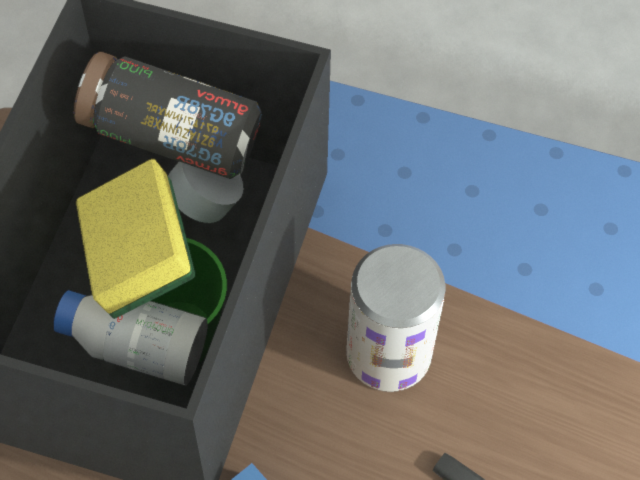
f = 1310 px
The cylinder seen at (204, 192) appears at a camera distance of 97.0 cm.
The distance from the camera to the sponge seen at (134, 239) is 88.2 cm.
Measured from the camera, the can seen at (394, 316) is 90.1 cm away.
